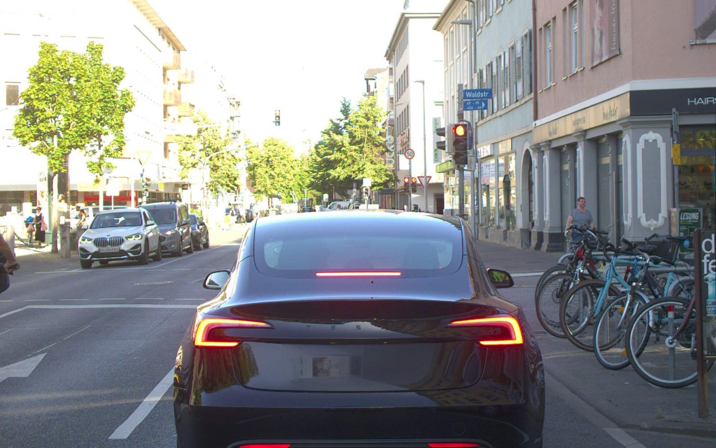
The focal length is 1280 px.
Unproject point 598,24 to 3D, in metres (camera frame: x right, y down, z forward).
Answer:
(6.07, -4.84, 31.90)

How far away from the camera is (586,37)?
34.2 metres

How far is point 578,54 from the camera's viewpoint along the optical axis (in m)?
35.0

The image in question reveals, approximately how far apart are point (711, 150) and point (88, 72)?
80.2 ft

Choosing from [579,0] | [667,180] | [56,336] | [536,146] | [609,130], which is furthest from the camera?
[536,146]

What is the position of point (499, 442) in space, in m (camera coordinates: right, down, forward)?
(0.65, 1.00, 5.75)

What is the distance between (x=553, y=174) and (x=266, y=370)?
33.9 metres

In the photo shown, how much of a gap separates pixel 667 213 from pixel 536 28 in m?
16.0

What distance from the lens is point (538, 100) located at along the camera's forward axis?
136 ft

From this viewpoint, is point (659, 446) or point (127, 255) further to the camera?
point (127, 255)

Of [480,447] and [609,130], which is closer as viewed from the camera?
[480,447]

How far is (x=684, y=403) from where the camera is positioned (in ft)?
31.2

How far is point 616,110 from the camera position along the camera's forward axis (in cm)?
2967

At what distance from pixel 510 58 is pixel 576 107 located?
13.4 metres

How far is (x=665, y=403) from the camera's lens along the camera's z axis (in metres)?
9.61

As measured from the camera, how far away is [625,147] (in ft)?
98.7

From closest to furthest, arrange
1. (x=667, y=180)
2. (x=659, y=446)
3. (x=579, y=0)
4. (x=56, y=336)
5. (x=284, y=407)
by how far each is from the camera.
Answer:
(x=284, y=407) < (x=659, y=446) < (x=56, y=336) < (x=667, y=180) < (x=579, y=0)

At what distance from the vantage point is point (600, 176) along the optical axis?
3230cm

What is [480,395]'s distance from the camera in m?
5.58

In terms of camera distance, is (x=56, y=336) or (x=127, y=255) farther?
(x=127, y=255)

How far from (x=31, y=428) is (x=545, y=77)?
3308cm

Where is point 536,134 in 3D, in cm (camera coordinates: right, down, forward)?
(596, -280, 4225)

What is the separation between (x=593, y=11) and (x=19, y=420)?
85.9ft
